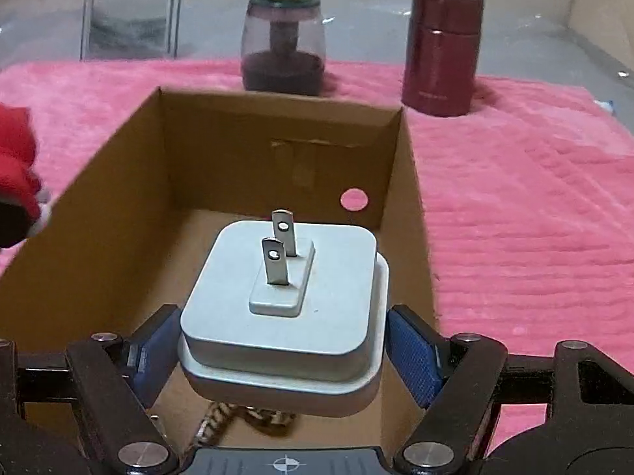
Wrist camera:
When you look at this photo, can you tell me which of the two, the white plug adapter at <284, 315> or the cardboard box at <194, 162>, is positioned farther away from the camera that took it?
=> The cardboard box.
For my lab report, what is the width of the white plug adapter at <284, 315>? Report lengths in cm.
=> 5.3cm.
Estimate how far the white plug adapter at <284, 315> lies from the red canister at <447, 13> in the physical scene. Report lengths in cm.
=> 63.7cm.
